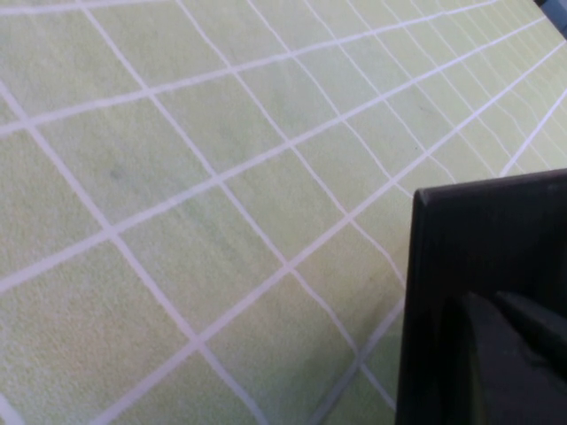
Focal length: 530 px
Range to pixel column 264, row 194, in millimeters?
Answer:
About 195 millimeters from the camera.
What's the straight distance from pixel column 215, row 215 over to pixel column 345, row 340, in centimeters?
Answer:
It's about 6.0 centimeters.
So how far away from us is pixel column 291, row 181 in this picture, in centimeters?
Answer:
20.8 centimeters or so.
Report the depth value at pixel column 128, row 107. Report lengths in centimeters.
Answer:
The camera is 17.8 centimeters from pixel column 128, row 107.
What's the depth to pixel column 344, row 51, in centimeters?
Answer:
I'd estimate 29.2 centimeters.
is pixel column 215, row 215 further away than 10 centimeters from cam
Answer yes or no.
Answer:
Yes.
